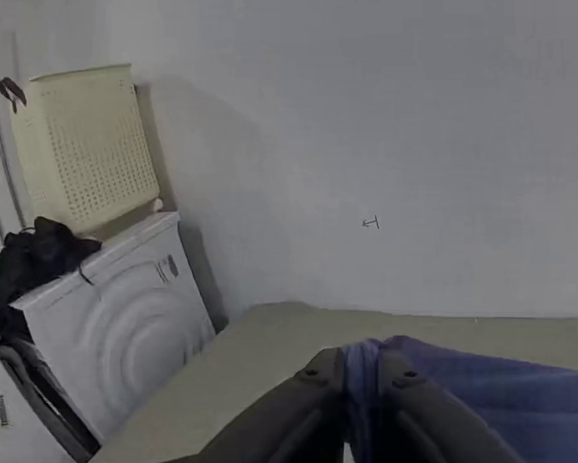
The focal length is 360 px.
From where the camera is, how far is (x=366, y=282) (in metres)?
1.013

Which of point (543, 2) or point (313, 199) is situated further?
point (313, 199)

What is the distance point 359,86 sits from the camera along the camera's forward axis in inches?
31.52

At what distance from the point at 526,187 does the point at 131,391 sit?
1.155m

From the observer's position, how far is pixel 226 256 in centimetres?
126.2

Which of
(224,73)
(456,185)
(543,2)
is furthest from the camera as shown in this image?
(224,73)

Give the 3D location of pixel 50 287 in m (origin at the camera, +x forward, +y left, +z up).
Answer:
(0.765, 0.582, -0.140)

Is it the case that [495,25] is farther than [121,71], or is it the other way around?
[121,71]

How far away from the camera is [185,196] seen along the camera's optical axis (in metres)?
1.248

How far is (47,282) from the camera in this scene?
780mm

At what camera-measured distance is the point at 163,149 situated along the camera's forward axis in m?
1.218

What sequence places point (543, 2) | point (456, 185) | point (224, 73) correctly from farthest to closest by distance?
point (224, 73)
point (456, 185)
point (543, 2)

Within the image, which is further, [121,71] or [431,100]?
[121,71]

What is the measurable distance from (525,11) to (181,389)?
1.193m

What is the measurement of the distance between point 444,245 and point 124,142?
97.9cm

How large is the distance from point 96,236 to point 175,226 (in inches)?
10.09

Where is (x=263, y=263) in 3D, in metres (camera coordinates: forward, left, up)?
(1.185, 0.085, -0.105)

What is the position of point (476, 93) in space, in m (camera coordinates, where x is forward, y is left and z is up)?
(0.674, -0.400, 0.302)

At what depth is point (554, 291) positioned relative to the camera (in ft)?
2.439

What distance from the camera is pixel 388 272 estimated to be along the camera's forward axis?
3.164ft

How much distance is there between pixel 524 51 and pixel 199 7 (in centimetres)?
88.9

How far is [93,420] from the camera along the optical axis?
0.801 metres

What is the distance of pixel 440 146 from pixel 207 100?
2.253 feet
